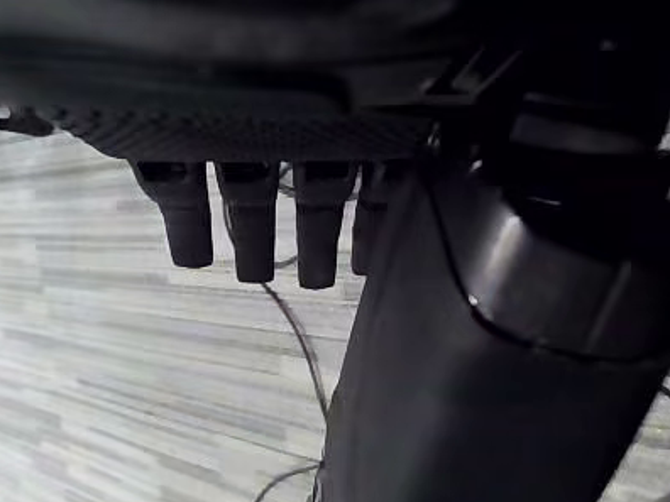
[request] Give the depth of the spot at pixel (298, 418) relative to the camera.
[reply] 75.7 centimeters
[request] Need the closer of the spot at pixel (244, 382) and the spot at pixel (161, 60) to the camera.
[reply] the spot at pixel (161, 60)
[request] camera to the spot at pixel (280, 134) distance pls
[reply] 7.6 centimeters
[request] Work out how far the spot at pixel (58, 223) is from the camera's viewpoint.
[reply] 103.4 centimeters
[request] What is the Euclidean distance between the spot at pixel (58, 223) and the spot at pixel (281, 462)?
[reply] 65.7 centimeters
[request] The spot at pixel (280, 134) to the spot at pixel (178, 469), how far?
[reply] 99.7 centimeters
